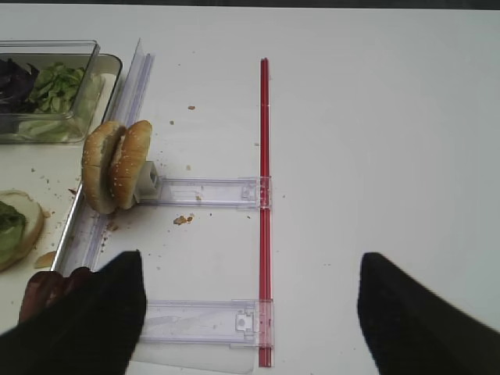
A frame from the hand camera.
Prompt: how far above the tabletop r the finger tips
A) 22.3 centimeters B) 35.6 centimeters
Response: A

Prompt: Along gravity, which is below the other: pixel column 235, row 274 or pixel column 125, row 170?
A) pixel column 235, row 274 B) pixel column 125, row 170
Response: A

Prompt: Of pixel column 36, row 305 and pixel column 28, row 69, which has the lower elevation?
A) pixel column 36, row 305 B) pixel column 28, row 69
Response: B

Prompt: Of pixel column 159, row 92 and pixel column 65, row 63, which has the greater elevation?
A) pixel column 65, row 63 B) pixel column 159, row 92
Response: A

